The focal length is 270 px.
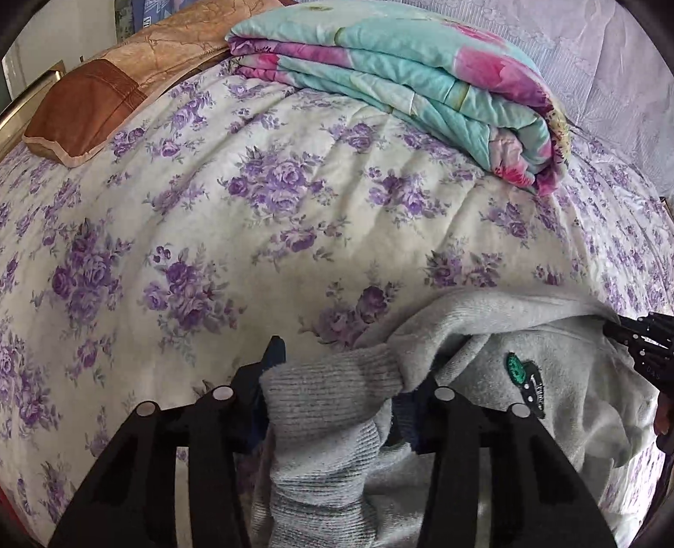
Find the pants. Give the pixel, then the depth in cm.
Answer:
(325, 405), 7.4 cm

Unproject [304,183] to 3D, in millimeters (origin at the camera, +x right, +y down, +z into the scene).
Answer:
(-22, -63, 176)

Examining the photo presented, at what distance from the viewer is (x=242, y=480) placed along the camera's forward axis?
0.295ft

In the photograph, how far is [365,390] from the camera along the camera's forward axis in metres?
0.08

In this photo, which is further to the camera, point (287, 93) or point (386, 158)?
point (287, 93)

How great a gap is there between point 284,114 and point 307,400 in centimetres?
23.3

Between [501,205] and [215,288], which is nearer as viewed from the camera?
[215,288]

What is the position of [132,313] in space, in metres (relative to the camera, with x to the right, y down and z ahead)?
(-0.113, 0.022, 0.114)

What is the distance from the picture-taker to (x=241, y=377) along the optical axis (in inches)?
3.38

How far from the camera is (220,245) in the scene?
14.6cm

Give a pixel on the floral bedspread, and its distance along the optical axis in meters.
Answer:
(269,189), 0.169 meters

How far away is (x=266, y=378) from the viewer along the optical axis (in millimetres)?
79

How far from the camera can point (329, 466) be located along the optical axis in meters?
0.07

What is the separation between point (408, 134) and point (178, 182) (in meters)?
0.20

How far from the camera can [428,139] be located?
0.742 feet

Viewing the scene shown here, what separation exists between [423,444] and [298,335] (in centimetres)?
8.3

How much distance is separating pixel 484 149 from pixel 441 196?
0.09m

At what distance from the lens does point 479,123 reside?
202 mm

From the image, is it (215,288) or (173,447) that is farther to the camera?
(215,288)

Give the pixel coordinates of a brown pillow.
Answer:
(88, 107)
